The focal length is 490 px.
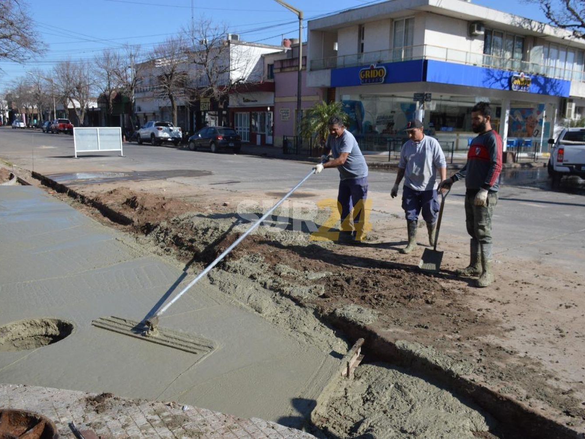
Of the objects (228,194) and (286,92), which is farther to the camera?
(286,92)

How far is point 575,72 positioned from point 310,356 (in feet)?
118

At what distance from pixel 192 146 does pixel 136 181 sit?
17.7 meters

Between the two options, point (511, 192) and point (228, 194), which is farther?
point (511, 192)

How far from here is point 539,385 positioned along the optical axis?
10.4ft

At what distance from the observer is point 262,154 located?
28.0 meters

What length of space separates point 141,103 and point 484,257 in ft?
184

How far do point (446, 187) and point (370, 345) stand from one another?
2419 millimetres

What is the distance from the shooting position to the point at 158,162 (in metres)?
20.4

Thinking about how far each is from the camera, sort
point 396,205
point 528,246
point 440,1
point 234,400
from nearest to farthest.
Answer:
point 234,400 < point 528,246 < point 396,205 < point 440,1

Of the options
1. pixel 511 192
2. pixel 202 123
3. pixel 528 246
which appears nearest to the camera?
pixel 528 246

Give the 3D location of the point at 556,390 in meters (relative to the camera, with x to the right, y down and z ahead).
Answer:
(1.69, 1.10, 3.11)

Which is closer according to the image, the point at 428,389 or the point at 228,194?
the point at 428,389

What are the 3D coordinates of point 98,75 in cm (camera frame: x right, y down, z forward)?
(-2107, -1564, 5386)

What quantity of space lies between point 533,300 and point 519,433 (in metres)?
2.02

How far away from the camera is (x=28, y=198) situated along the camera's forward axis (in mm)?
11057

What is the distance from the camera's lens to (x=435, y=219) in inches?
250

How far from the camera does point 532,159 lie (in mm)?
26738

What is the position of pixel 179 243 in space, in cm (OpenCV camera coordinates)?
(-162, 35, 707)

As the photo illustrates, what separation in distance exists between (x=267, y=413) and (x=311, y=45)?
29.1 meters

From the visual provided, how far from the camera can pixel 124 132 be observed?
5455 cm

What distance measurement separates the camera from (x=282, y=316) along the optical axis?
4.59 meters

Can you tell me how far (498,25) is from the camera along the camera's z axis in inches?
1056
